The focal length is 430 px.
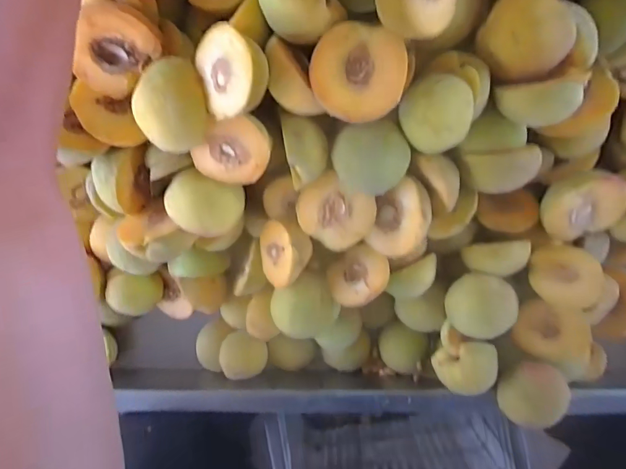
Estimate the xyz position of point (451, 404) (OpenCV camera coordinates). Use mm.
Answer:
(273, 335, 839)

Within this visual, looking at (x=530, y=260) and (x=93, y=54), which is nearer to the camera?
(x=93, y=54)

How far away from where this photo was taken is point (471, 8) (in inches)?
11.23

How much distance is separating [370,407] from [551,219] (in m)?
0.236

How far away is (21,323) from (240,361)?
0.976ft

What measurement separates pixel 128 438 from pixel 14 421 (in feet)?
0.992

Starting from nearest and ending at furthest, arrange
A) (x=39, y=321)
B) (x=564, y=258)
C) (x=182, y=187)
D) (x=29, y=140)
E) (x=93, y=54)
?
(x=39, y=321) < (x=29, y=140) < (x=93, y=54) < (x=182, y=187) < (x=564, y=258)

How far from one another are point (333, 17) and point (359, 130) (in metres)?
0.076

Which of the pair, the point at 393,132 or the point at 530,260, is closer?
the point at 393,132

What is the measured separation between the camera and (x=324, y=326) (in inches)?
14.67

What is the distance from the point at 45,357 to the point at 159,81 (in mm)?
198

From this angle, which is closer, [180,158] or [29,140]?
[29,140]

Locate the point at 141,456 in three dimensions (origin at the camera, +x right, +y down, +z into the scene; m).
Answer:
(-0.163, 0.212, 0.402)

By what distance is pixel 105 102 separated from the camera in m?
0.316

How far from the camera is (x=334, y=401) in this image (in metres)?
0.411

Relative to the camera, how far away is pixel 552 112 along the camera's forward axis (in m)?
0.293

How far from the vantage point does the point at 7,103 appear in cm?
16.7

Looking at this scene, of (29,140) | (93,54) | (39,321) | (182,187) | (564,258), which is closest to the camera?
(39,321)

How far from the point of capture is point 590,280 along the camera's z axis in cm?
35.6

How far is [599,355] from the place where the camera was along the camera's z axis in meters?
0.420

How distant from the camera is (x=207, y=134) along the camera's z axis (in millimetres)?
302

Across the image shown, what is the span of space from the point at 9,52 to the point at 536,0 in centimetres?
28.9

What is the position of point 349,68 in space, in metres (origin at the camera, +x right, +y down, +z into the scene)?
(0.023, -0.107, 0.276)
